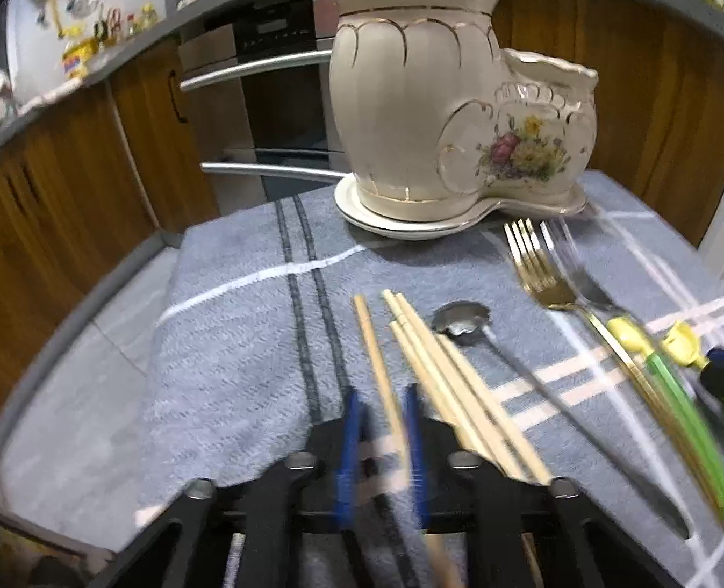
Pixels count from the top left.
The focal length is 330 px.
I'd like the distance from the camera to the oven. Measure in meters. Around 0.515 metres
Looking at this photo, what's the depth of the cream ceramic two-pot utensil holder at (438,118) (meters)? Around 0.131 metres
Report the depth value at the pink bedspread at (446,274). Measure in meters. I don't see the pink bedspread anywhere in the frame.
